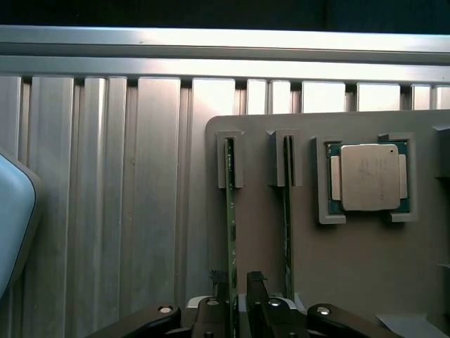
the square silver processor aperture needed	4 centimetres
